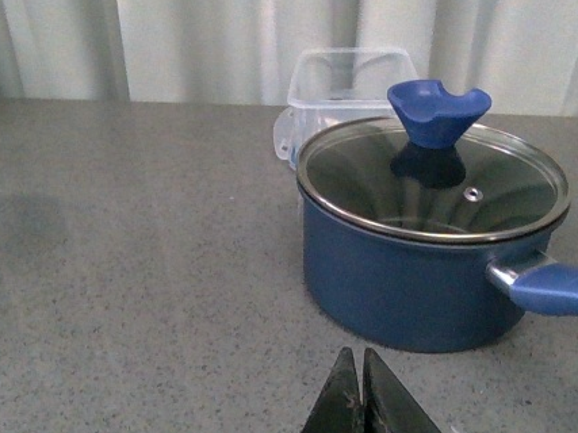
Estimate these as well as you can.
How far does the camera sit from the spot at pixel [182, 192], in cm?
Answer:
Somewhere near 51.4 cm.
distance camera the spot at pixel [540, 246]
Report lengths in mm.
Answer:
Looks like 303 mm.
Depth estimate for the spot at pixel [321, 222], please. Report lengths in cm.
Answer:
About 31.8 cm.
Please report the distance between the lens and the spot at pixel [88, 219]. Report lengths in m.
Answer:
Estimated at 0.473 m.
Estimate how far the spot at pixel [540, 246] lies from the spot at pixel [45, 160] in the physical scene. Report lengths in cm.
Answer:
Somewhere around 49.7 cm.
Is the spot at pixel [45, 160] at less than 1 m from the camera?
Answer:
yes
